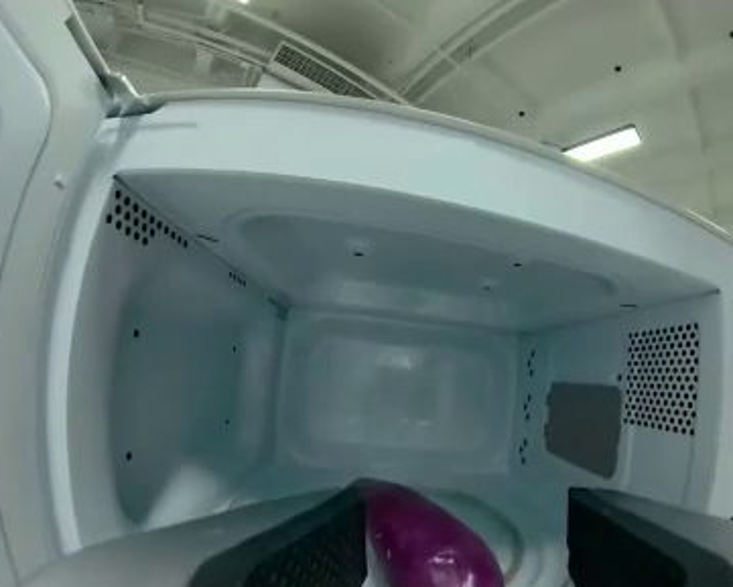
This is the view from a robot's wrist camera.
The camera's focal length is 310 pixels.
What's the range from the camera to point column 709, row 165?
6.8 feet
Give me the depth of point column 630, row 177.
9.4 feet
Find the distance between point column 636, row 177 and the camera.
9.3 feet
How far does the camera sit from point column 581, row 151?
6.6 feet
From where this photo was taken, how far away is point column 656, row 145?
7.4 feet
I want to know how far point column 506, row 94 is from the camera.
8.3 feet
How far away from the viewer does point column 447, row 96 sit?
9.1 feet
